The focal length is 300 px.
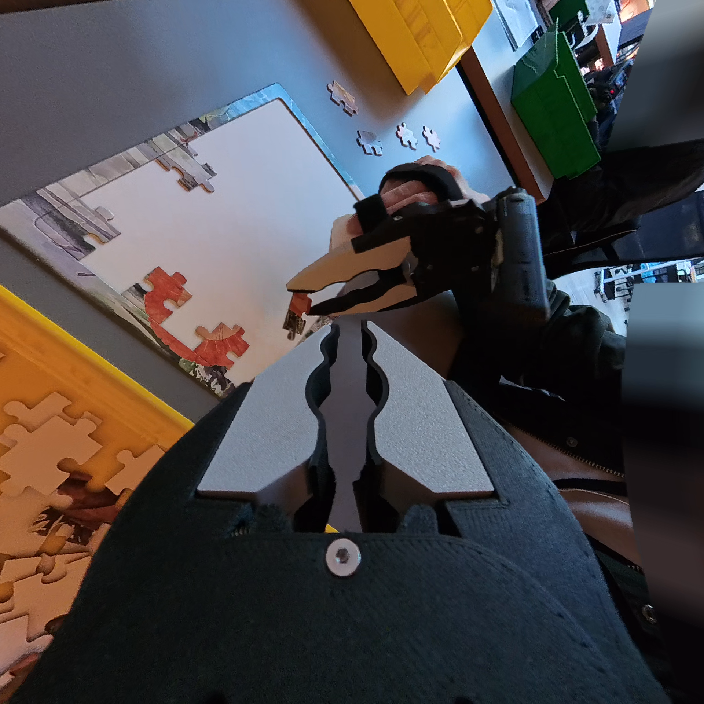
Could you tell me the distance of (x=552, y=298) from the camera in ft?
1.432

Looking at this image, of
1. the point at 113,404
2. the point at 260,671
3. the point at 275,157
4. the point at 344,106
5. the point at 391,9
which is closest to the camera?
the point at 260,671

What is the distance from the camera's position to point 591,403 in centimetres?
40.4

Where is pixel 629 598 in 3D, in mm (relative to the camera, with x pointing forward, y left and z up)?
(282, -265, -235)

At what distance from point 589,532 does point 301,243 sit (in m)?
0.455

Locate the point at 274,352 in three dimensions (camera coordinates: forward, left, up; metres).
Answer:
(0.275, 0.073, 0.000)

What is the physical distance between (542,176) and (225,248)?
0.891 meters

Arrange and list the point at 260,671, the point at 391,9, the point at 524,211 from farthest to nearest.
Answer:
the point at 391,9
the point at 524,211
the point at 260,671

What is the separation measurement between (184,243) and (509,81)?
955 millimetres

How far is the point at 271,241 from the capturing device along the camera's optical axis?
29.2cm

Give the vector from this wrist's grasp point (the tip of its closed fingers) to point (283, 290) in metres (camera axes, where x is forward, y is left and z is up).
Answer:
(0.138, 0.067, 0.046)

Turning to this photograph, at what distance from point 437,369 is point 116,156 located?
1.312 ft

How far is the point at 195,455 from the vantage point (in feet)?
0.237

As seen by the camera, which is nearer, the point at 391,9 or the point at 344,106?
the point at 344,106

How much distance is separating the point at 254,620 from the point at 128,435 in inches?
8.15

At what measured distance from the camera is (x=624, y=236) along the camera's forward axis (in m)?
1.085

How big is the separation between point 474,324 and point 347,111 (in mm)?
348

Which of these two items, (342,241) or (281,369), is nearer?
(281,369)

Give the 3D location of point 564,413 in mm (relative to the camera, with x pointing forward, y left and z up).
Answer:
(416, -299, -86)

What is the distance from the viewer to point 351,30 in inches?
16.60

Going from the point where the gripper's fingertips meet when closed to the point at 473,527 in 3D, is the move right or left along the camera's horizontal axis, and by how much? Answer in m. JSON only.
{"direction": "right", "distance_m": 0.024}

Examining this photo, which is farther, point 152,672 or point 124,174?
point 124,174

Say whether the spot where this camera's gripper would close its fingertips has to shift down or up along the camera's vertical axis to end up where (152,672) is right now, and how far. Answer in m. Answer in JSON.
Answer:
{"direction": "down", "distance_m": 0.057}

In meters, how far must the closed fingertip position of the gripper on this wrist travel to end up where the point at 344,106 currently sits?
0.386

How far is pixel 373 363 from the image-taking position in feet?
0.338

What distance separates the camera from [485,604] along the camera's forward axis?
4.5 cm

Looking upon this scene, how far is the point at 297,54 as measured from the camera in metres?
0.351
